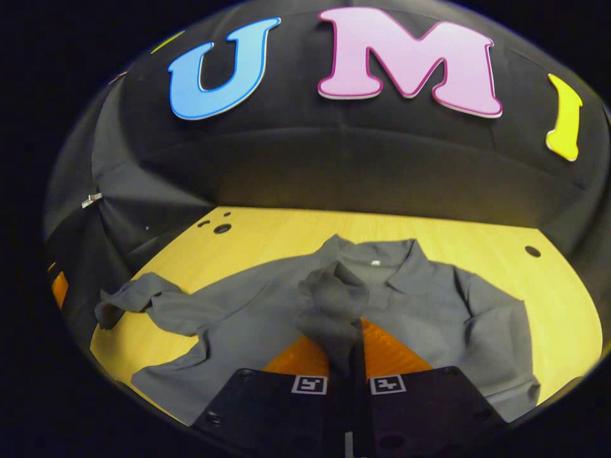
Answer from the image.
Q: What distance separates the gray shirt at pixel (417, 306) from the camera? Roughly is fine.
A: Approximately 25 centimeters.
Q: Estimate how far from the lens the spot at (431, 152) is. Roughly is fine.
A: It's roughly 32 centimeters from the lens.
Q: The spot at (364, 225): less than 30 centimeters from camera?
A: no
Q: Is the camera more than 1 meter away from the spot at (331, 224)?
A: no
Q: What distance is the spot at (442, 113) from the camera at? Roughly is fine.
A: Estimated at 25 centimeters.
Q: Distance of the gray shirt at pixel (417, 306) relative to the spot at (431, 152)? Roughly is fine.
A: I'd say 33 centimeters.
